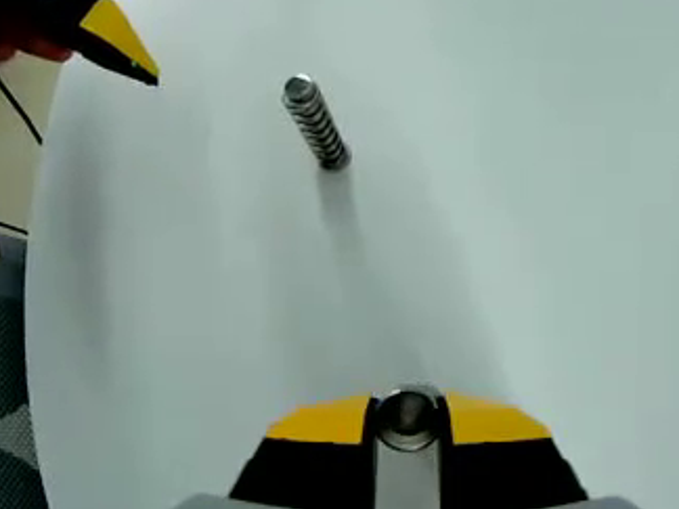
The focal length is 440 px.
1. What is the range offset of the spot at pixel (x=206, y=61) behind the spot at pixel (x=631, y=244) in cm?
10.0
2. distance from camera to the spot at pixel (x=38, y=256) in cm?
25.1
3. Need depth of the spot at pixel (x=487, y=392) from the camera. Answer in cm.
16.5
